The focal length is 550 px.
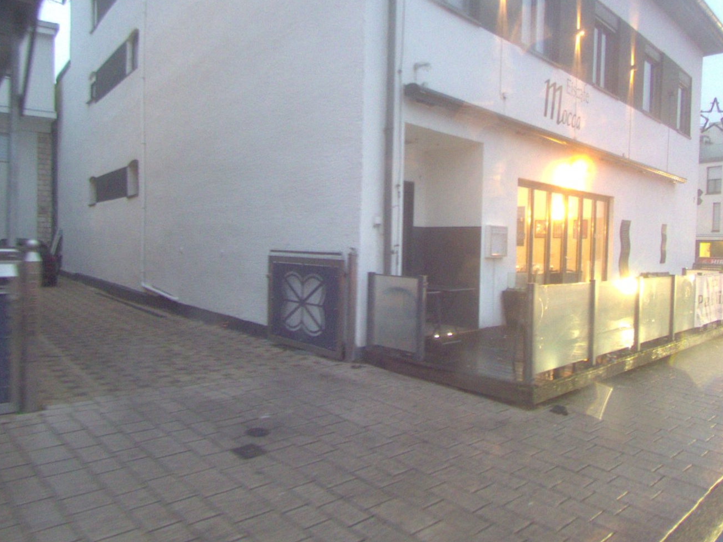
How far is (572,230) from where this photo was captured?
11233mm

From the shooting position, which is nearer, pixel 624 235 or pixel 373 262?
pixel 373 262

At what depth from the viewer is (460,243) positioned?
8843mm

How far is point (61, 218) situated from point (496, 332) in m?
19.7

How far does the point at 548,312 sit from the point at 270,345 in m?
3.98

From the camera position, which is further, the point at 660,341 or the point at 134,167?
the point at 134,167

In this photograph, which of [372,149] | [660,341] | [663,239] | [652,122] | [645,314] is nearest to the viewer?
[372,149]

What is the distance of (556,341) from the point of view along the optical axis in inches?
216

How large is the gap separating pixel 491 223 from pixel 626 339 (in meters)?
2.57

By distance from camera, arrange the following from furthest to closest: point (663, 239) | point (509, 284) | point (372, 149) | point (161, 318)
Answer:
point (663, 239) → point (161, 318) → point (509, 284) → point (372, 149)

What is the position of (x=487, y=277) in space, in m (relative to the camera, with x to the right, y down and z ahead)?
(1.95, 0.10, 8.74)

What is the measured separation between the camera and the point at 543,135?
9.86 meters

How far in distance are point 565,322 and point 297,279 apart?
11.9 feet

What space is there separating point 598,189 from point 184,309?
8.80 m

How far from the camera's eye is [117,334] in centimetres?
826

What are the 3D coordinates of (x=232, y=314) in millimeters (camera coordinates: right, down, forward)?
(-2227, 720, 9377)

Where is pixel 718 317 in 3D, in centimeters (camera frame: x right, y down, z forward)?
(602, 74, 977)

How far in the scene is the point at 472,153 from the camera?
342 inches

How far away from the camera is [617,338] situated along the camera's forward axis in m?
6.71

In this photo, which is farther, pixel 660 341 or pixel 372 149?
pixel 660 341

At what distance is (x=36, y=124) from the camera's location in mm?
21629

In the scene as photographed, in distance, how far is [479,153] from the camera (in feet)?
28.2

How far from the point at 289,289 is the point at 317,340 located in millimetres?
1064
